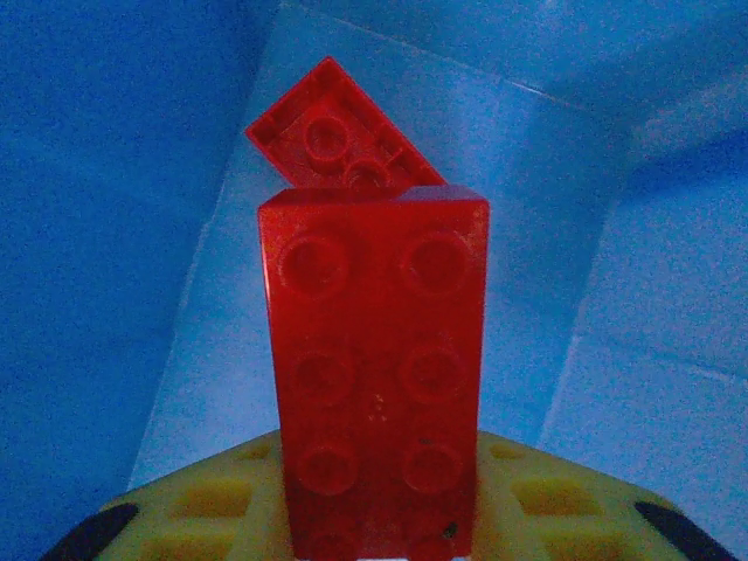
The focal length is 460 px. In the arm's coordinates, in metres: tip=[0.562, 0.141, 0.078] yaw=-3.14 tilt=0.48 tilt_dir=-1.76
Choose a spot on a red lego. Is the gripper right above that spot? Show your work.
Red lego: pixel (375, 279)
Going straight down, the gripper lands at: (382, 455)
Gap right in the picture ≈ -0.003 m
Gap up in the picture ≈ 0.034 m
Picture right, in the arm's axes = (cos(yaw), sin(yaw)) = (cos(-3.14), sin(-3.14)) = (-1.000, -0.002)
Picture up, in the arm's axes = (-sin(yaw), cos(yaw)) = (0.002, -1.000)
Move = gap right × picture right + gap up × picture up = -0.003 × (-1.000, -0.002) + 0.034 × (0.002, -1.000) = (0.003, -0.034) m
Target = tip + move = (0.562, 0.141) + (0.003, -0.034) = (0.565, 0.107) m
Length of the move = √(0.003² + (-0.034)²) = 0.034 m
Lined up (within 0.02 m)? 0.034 ≥ 0.02, so no
